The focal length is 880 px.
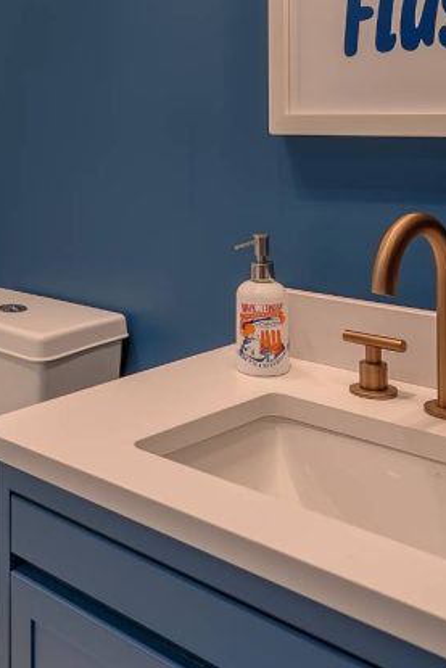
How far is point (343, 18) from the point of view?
1240 mm

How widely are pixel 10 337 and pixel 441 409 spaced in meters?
0.77

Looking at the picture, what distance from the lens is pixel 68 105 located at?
168 cm

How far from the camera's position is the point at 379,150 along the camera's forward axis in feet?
4.17

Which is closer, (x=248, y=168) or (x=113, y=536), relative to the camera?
(x=113, y=536)

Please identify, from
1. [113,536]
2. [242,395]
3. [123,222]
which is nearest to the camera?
[113,536]

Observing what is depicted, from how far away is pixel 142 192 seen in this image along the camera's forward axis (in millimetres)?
1584

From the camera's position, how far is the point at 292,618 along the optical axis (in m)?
0.83

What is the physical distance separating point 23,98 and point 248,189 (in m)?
0.63

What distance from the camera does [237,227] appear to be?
146cm

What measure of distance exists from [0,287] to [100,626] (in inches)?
41.9

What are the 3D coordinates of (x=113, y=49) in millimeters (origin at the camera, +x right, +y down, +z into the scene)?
(-202, -532, 1569)

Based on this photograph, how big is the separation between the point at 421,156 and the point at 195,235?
17.3 inches

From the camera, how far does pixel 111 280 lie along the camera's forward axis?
1.68 metres

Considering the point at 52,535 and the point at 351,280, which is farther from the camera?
the point at 351,280

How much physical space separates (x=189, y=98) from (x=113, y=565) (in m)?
0.82

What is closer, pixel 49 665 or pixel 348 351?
pixel 49 665

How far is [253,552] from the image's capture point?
32.7 inches

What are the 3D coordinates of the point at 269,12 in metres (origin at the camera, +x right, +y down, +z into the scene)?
(0.08, -0.50, 1.30)

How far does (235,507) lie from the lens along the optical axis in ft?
2.90

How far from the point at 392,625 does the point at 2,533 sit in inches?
21.0

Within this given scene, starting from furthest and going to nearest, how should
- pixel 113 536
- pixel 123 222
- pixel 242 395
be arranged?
pixel 123 222 > pixel 242 395 > pixel 113 536

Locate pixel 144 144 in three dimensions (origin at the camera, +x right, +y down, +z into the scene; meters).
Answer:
(-0.14, -0.35, 1.56)
